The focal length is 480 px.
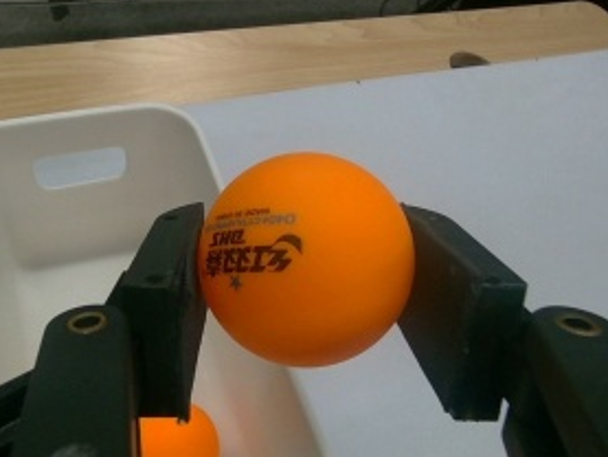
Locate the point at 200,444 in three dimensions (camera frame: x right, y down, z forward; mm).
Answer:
(-43, 89, 191)

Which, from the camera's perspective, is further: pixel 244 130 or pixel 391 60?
pixel 391 60

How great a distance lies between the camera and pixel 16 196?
0.201m

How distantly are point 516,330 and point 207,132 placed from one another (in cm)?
28.4

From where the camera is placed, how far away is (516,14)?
0.567 metres

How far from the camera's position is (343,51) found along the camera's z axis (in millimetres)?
451

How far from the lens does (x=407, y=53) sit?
0.475 meters

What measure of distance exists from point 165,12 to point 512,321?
5.396 ft

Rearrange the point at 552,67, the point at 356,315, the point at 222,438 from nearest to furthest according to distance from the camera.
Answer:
the point at 356,315 → the point at 222,438 → the point at 552,67

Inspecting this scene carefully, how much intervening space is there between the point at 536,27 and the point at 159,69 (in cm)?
42.7

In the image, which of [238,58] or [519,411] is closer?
[519,411]

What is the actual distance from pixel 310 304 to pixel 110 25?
1.576 m

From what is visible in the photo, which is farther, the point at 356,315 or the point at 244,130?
the point at 244,130

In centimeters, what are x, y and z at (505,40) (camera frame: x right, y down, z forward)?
(21.1, -19.8, 53.2)

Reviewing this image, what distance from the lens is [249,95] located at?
35.8cm

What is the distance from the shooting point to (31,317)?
0.737 feet

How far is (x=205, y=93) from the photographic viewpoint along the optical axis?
376 mm

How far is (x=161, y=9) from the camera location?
1.484 m

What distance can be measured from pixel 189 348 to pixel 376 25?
471mm

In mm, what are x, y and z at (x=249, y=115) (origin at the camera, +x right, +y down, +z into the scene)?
(-41, -83, 348)

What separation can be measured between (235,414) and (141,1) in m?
1.583

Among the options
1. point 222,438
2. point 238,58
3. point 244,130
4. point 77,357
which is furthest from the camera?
point 238,58

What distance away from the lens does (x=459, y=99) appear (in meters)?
0.416
